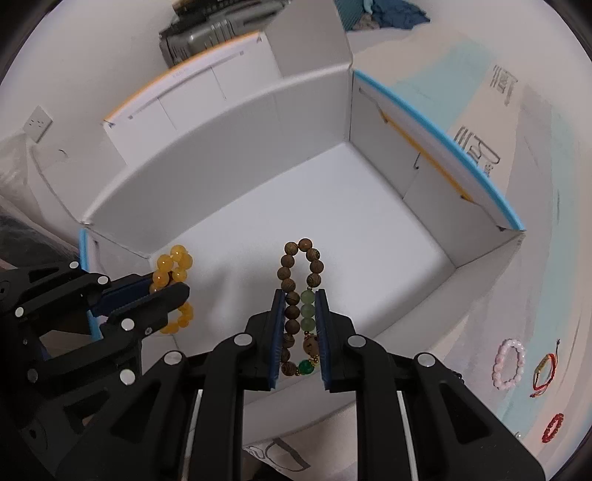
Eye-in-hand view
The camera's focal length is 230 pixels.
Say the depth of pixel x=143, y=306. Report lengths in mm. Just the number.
95
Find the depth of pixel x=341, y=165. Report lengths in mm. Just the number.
282
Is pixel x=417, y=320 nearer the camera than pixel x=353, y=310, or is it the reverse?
pixel x=417, y=320
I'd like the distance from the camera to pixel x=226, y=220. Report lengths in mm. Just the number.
271
